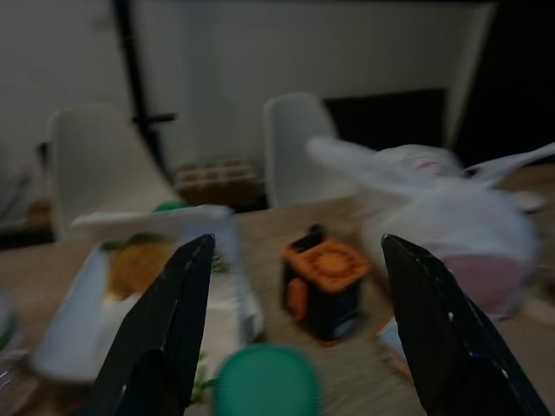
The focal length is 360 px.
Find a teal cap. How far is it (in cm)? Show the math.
Location: (266, 381)
Opposite edges: (216, 380), (319, 380)
Size in pixels = 319 - 216 = 103 px
Actual size ≈ 3.0 cm
Distance = focal length · actual size / size in pixels = 360 · 3.0 / 103 = 10.5 cm
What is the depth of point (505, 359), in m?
0.07
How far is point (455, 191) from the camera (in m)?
0.42
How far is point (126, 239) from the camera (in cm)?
16.9
